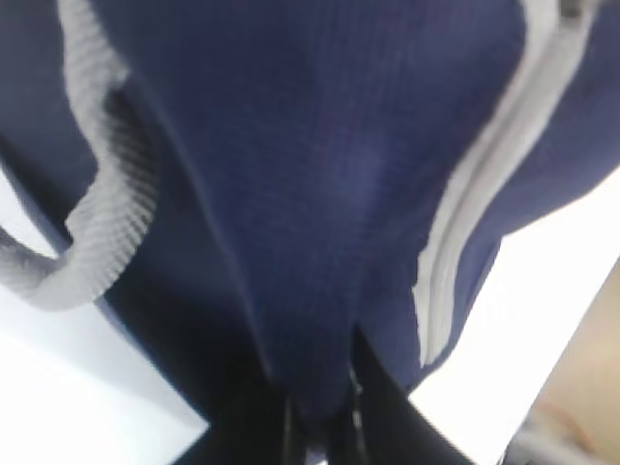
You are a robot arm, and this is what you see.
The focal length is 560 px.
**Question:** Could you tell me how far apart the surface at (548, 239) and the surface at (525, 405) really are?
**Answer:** Looks like 9.5 cm.

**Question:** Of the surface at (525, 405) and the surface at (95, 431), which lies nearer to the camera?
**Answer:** The nearer one is the surface at (95, 431).

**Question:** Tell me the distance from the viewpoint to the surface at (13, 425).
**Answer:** Depth: 24.8 cm.

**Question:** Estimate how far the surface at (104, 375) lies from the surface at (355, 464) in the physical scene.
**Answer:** Approximately 21.9 cm.

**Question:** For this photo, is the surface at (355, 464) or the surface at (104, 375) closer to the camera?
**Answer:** Should be the surface at (355, 464).

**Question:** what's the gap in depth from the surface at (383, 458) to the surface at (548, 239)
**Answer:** by 25.7 cm

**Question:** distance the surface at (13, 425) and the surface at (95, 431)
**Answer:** They're about 3.5 cm apart.

